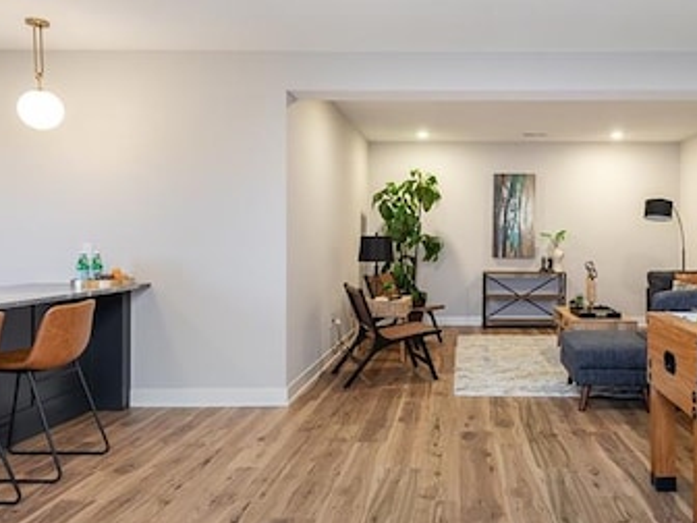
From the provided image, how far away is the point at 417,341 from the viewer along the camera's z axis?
582 cm

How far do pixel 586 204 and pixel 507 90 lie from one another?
4489 mm

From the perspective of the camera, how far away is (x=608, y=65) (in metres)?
4.08

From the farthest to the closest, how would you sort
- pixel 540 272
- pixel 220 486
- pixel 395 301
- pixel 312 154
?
pixel 540 272 → pixel 395 301 → pixel 312 154 → pixel 220 486

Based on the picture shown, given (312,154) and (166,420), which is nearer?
(166,420)

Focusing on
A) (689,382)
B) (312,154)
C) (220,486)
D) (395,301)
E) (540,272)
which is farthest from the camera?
(540,272)

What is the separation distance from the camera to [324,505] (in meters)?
2.85

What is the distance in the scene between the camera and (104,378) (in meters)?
4.64

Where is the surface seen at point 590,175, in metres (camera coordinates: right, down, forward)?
(3.39, -1.20, 8.13)

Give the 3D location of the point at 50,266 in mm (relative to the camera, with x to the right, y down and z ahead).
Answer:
(-2089, 26, 4732)

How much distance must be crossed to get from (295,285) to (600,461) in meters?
2.52

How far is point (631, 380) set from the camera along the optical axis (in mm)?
4133

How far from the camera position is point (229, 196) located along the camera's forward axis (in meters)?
4.55

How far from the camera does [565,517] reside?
2.56m

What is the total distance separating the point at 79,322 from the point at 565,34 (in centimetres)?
333

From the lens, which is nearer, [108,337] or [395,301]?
[108,337]

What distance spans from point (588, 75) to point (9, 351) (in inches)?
157

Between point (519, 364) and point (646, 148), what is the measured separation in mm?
4292

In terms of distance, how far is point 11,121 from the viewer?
4.72m

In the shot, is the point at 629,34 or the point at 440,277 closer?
the point at 629,34

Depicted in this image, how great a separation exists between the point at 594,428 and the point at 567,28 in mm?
2526

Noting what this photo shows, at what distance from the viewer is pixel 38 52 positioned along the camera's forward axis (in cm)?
428

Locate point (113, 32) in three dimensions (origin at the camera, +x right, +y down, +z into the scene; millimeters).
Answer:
(-1493, -1491, 4154)
